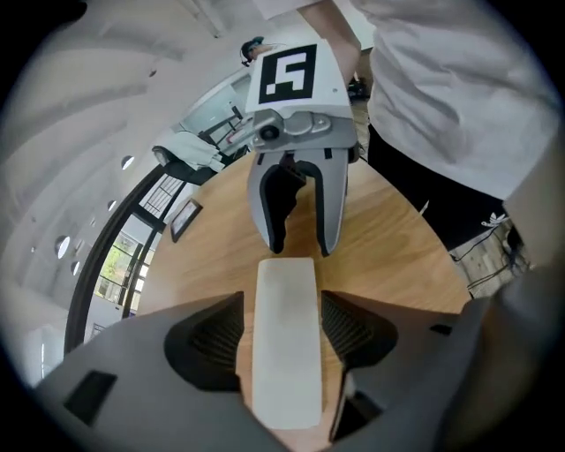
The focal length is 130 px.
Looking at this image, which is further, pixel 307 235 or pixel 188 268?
pixel 188 268

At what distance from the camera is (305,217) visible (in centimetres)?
21.0

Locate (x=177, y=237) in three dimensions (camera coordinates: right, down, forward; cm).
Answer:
(-36.5, 4.1, 39.1)

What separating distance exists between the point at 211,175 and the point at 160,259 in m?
0.598

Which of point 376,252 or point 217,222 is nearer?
point 376,252

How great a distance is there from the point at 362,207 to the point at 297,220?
0.101 m

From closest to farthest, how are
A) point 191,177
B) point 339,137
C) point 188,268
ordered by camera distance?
point 339,137 < point 188,268 < point 191,177

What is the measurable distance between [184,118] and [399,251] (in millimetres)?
6655

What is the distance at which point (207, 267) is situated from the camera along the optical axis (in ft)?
0.794

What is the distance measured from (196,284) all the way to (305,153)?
298 mm

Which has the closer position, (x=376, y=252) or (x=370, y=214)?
(x=376, y=252)

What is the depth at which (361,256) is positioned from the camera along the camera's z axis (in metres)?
0.137

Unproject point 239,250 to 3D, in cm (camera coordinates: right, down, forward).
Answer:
(-7.7, 4.3, 22.9)

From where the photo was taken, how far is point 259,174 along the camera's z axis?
5.52 inches

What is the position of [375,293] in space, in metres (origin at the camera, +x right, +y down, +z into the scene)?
(0.095, 0.069, 0.112)

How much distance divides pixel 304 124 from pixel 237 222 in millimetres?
230

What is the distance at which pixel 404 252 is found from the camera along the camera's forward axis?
11.5 centimetres

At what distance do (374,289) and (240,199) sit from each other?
0.322m

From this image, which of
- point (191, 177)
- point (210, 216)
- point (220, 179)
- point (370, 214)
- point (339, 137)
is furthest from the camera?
point (191, 177)

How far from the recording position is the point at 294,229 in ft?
0.679

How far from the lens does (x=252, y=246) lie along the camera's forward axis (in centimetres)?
22.0

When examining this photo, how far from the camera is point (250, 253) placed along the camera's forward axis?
214 millimetres

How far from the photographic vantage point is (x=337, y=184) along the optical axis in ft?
0.344
